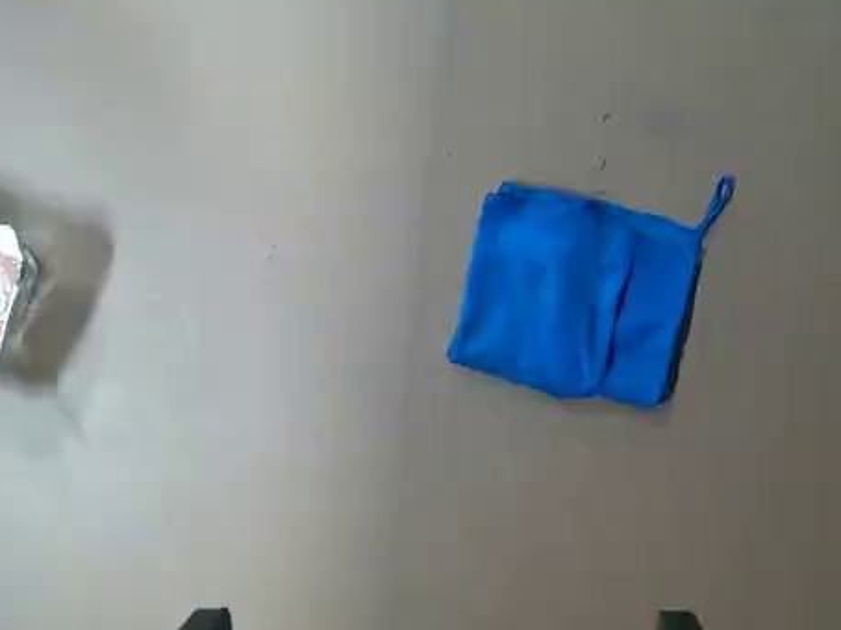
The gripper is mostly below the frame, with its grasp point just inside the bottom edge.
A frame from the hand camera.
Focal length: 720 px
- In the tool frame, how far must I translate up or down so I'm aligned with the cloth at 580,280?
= 74 millimetres up
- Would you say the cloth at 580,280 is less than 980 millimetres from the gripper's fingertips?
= Yes
